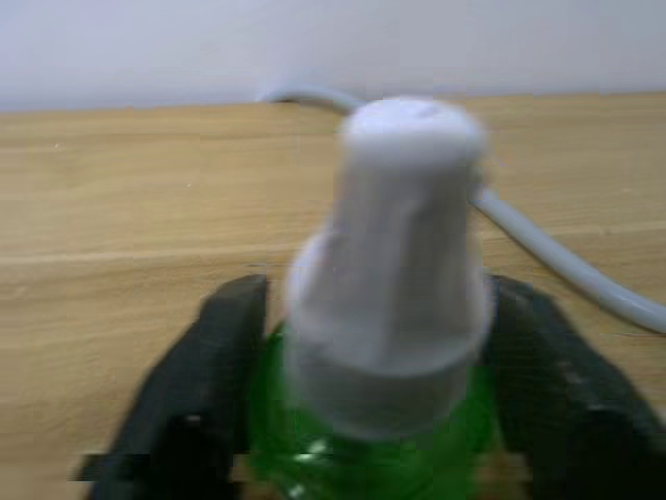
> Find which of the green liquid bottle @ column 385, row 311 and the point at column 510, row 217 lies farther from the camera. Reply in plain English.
Checking the green liquid bottle @ column 385, row 311 against the point at column 510, row 217, the farther from the camera turns out to be the point at column 510, row 217.
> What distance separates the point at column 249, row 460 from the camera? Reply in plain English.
From the viewpoint of this photo, the point at column 249, row 460 is 7.2 cm away.
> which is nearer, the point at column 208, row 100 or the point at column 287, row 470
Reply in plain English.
Of the point at column 208, row 100 and the point at column 287, row 470, the camera is closer to the point at column 287, row 470.
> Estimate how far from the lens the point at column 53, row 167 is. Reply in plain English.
The point at column 53, row 167 sits 18.4 cm from the camera.
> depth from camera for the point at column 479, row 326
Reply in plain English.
From where the picture was taken, the point at column 479, row 326 is about 7.0 cm away.
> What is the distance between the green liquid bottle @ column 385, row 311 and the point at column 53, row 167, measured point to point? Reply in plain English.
As the crow flies, the green liquid bottle @ column 385, row 311 to the point at column 53, row 167 is 18.8 cm.
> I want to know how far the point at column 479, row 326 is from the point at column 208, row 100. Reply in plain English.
From the point at column 479, row 326 to the point at column 208, row 100 it is 20.1 cm.
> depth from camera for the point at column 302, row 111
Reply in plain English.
In camera coordinates, the point at column 302, row 111 has a depth of 21.4 cm.
